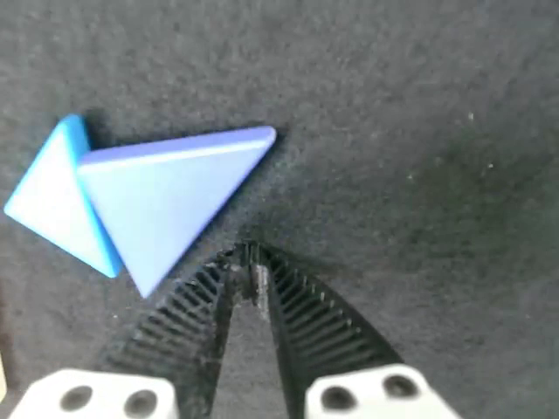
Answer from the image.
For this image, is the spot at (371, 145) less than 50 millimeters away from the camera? No.
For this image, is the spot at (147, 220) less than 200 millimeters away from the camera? Yes.
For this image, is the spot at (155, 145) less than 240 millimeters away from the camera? Yes.
